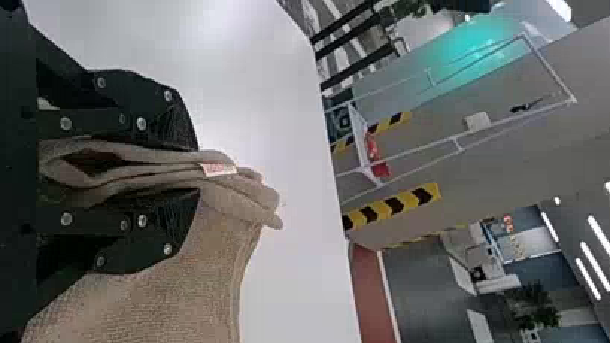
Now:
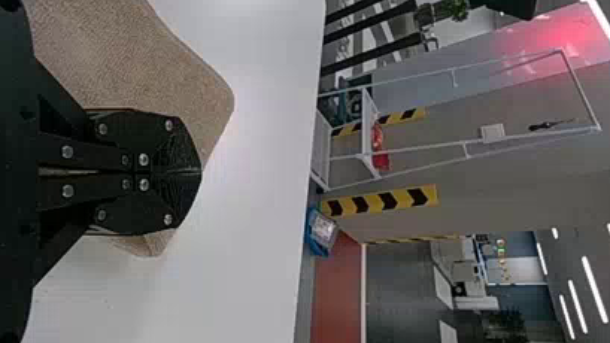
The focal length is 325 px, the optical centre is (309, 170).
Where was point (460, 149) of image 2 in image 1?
[451, 144]
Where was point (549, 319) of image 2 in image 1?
[572, 285]
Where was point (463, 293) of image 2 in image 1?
[482, 277]
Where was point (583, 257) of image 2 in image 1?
[589, 216]
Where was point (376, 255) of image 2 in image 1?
[392, 259]
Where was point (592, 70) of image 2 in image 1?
[555, 47]
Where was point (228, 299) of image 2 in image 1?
[311, 338]
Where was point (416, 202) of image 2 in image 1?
[421, 200]
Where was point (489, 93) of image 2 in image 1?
[467, 85]
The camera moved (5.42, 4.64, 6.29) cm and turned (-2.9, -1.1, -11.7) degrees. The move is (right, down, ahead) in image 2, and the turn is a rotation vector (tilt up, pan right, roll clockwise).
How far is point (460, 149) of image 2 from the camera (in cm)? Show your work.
Match in image 1: (451, 144)
Lens distortion: small
Without the rotation = (451, 144) rotated by (2.9, 1.1, 11.7) degrees = (463, 158)
Parallax in y = 158 - 149 = 9 px, too small to triangulate
Depth ~ 199.3 cm
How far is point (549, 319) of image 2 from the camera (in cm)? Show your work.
Match in image 1: (572, 285)
Lens distortion: small
Without the rotation = (572, 285) rotated by (2.9, 1.1, 11.7) degrees = (550, 319)
Parallax in x = 550 - 549 = 1 px, too small to triangulate
Depth ~ 1079.1 cm
